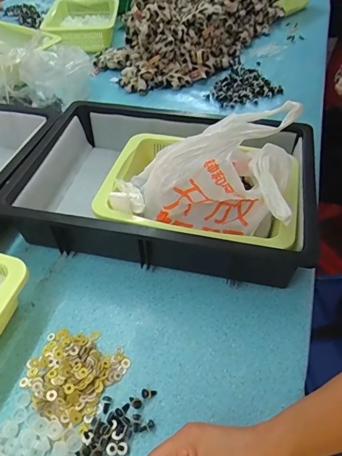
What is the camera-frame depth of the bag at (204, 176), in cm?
49.3
